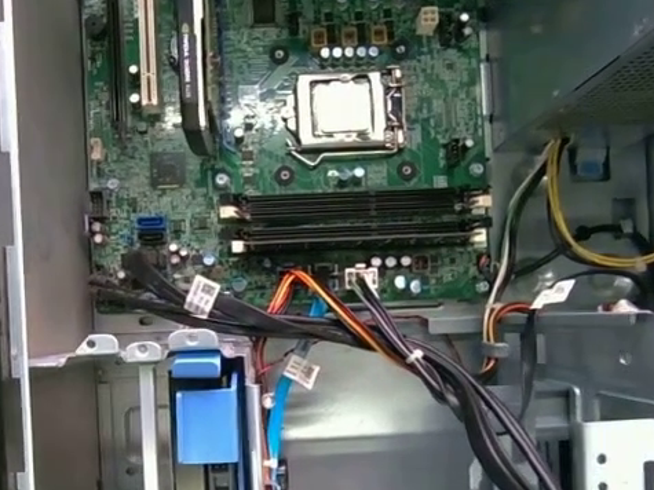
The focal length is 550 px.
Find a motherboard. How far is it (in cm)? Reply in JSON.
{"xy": [278, 130], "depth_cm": 33.3}
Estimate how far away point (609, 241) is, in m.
0.343
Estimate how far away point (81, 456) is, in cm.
30.5
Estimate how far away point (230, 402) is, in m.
0.194
